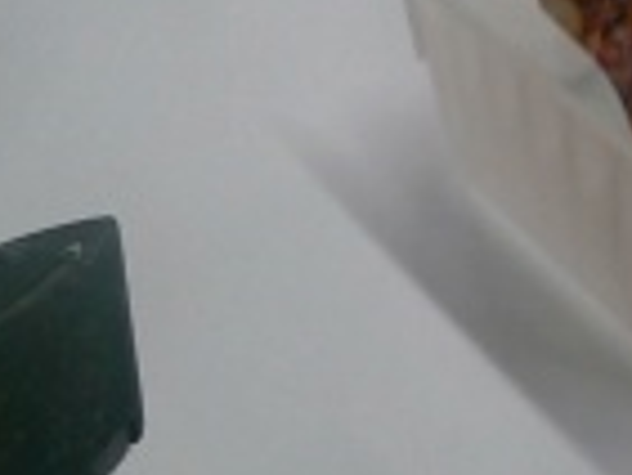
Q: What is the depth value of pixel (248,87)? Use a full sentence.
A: Along the camera's viewing axis, pixel (248,87) is 348 mm out.
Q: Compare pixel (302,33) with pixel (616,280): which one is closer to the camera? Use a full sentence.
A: Of pixel (302,33) and pixel (616,280), the one in front from the camera's view is pixel (616,280).
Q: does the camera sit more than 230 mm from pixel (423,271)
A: yes
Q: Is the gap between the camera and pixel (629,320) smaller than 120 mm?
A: no
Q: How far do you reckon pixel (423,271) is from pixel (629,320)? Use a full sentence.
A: A straight line from pixel (423,271) to pixel (629,320) would be 64 mm long.
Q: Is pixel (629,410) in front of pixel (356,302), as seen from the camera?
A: yes
